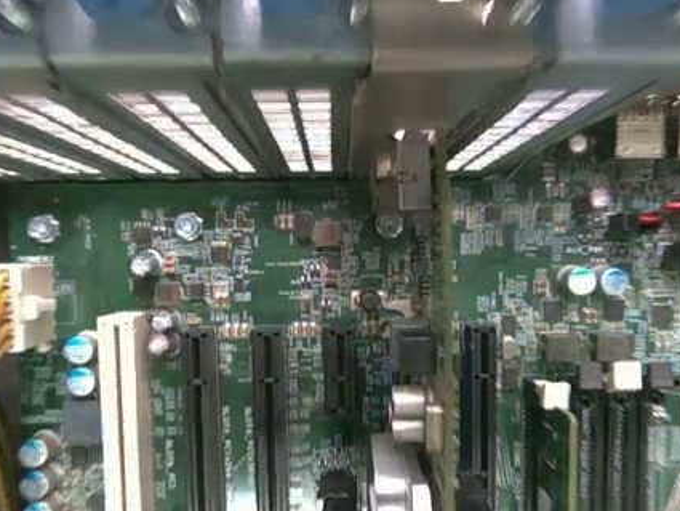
### How far apart are the bracket at (407,69) and the motherboard at (255,247) in real space, point to point?
Somewhere around 0.11 m.

### Which one's nearer, the bracket at (407,69) or the motherboard at (255,247)?
The bracket is closer to the camera.

### What depth does the camera see point (322,61) at?
0.08 m.

